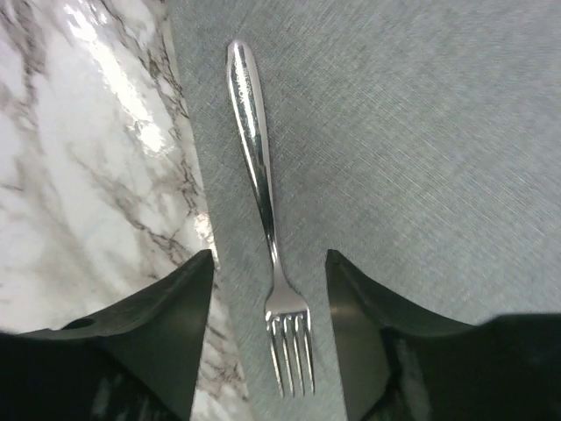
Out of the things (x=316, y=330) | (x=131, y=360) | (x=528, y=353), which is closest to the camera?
(x=528, y=353)

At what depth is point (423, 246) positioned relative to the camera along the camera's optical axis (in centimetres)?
19.0

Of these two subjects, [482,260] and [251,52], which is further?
[482,260]

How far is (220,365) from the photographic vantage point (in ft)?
0.72

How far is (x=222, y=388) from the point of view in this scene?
0.737 feet

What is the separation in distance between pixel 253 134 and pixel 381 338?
124 millimetres

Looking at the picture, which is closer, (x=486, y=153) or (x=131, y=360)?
(x=131, y=360)

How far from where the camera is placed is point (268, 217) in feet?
0.59

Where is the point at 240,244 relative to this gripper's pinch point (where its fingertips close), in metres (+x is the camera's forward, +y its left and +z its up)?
(0.039, 0.017, 0.002)

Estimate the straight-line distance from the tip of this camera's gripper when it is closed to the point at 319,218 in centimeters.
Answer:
4.7

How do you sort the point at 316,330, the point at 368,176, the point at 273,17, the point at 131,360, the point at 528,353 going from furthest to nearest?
the point at 316,330 > the point at 368,176 > the point at 273,17 > the point at 131,360 > the point at 528,353

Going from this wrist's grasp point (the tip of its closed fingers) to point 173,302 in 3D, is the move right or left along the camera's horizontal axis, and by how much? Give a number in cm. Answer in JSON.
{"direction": "left", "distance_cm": 2.4}

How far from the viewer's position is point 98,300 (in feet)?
0.67

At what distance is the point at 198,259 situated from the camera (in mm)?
133

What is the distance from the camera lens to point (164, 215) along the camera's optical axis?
0.615 ft

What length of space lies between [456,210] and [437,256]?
0.03 metres

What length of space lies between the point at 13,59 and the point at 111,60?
47mm

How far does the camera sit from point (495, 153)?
0.573 feet

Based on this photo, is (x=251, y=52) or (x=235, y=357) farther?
(x=235, y=357)

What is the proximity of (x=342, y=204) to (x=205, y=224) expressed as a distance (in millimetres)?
75

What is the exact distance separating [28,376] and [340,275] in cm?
8.6

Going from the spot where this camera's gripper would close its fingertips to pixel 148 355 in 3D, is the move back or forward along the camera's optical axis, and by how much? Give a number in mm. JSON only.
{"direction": "back", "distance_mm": 71}

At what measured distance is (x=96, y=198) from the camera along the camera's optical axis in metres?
0.18

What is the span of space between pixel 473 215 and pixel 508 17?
0.313ft

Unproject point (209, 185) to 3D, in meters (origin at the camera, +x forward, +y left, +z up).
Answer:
(0.180, 0.038, 0.014)

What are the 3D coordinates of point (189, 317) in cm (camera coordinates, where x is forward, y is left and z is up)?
(11.1, 3.0, -3.4)

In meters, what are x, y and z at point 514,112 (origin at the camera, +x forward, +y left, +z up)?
(0.168, -0.115, 0.049)
